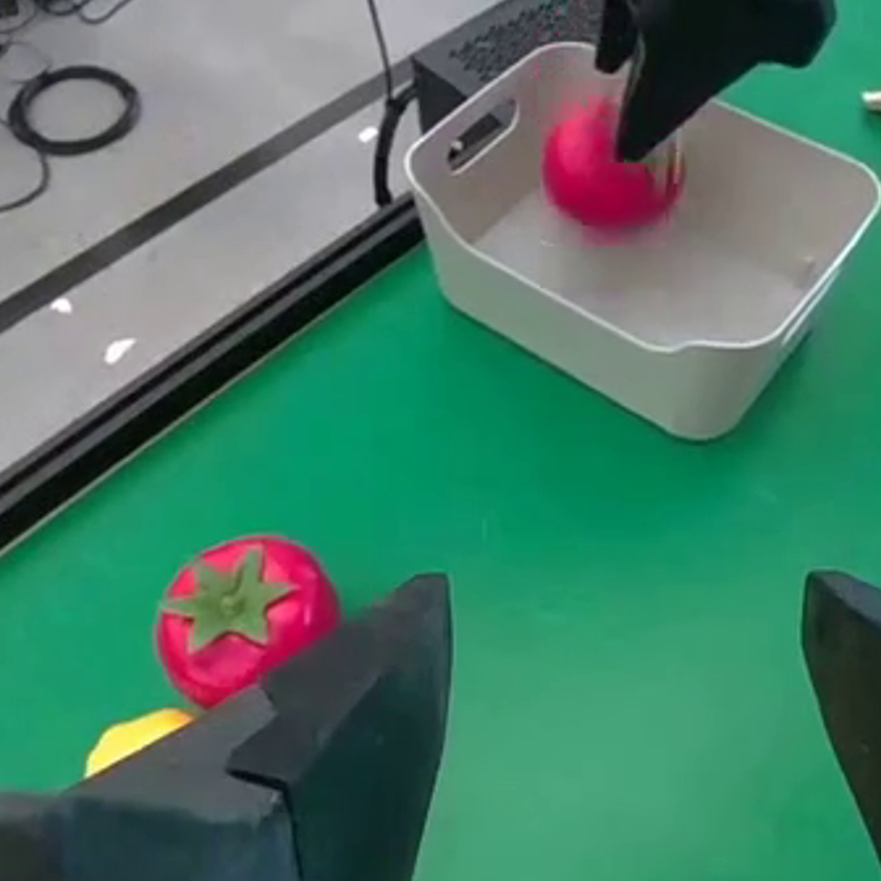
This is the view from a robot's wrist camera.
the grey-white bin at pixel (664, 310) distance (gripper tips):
36.3 cm
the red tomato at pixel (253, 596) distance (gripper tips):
22.2 cm
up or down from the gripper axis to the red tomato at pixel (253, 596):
down
